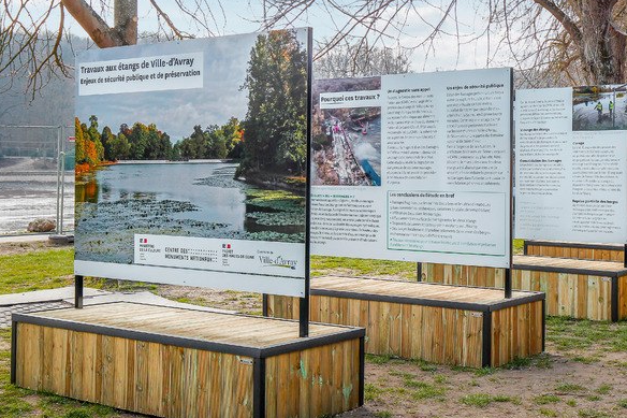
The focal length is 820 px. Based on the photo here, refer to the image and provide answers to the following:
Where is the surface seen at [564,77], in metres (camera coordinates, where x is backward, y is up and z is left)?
(-17.11, 2.78, -5.32)

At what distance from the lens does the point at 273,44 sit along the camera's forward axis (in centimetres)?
498

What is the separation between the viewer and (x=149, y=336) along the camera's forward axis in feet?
16.4

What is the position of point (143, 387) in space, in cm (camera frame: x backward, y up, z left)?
(-505, -109, 104)

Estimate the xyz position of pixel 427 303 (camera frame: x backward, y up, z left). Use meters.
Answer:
(-6.77, -0.78, -0.95)

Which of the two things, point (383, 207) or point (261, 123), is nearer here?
point (261, 123)

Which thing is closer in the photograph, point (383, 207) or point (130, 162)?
point (130, 162)

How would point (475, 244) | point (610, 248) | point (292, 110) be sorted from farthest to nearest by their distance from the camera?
1. point (610, 248)
2. point (475, 244)
3. point (292, 110)

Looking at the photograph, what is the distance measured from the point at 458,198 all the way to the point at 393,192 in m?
0.61

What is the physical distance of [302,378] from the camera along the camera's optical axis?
15.8 feet

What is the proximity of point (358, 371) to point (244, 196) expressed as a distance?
1.36 metres

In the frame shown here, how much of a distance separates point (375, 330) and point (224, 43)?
3075mm

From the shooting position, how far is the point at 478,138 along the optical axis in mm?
6694

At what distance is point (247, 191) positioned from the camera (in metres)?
5.17

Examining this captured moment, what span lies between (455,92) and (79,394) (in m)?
3.77

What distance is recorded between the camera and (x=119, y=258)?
567 centimetres

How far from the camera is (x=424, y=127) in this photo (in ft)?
23.0

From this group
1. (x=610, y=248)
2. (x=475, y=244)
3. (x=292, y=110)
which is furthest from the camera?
(x=610, y=248)

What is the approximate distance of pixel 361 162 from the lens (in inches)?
286

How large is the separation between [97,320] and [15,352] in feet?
2.49

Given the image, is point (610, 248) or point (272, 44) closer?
point (272, 44)

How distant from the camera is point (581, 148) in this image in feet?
29.5

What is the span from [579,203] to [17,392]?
6.19m
